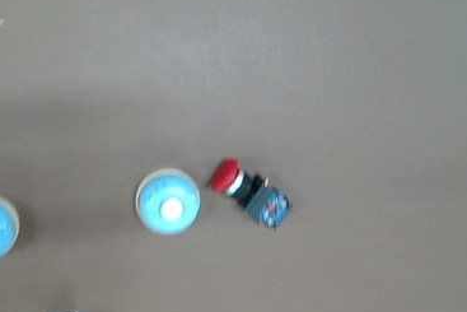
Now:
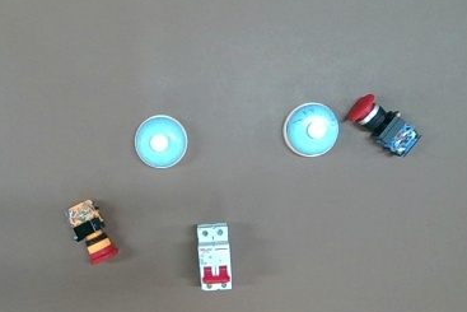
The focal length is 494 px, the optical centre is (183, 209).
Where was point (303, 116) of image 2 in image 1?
[155, 192]
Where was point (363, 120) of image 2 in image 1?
[227, 190]
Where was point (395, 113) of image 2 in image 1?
[262, 180]
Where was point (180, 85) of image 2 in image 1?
[2, 155]
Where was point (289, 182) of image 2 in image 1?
[148, 260]
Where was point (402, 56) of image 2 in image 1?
[269, 110]
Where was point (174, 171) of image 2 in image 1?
[7, 258]
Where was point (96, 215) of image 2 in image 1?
out of view
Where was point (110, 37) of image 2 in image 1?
out of view
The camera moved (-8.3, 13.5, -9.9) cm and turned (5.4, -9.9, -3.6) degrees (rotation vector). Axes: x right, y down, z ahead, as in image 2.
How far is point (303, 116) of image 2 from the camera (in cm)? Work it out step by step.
Same point in image 1: (155, 192)
Lens distortion: small
Corrected for the turn = (155, 192) rotated by (-5.4, 9.9, 3.6) degrees = (240, 240)
Disparity in y = 240 − 116 = 124 px
Pixels from centre = 240 − 209 = 31 px
Depth = (focal length × move down − pixels from centre × move ahead) ÷ disparity = (494 × 13.5 − 31 × (-9.9)) ÷ 124 = (6669 − (-306.9)) ÷ 124 = 6975.9 ÷ 124 = 56.3 cm
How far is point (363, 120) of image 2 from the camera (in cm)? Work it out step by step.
Same point in image 1: (227, 190)
Lens distortion: small
Corrected for the turn = (227, 190) rotated by (-5.4, 9.9, 3.6) degrees = (315, 242)
Disparity in y = 242 − 120 = 122 px
Pixels from centre = 242 − 209 = 33 px
Depth = (focal length × move down − pixels from centre × move ahead) ÷ disparity = (494 × 13.5 − 33 × (-9.9)) ÷ 122 = (6669 − (-326.7)) ÷ 122 = 6995.7 ÷ 122 = 57.3 cm
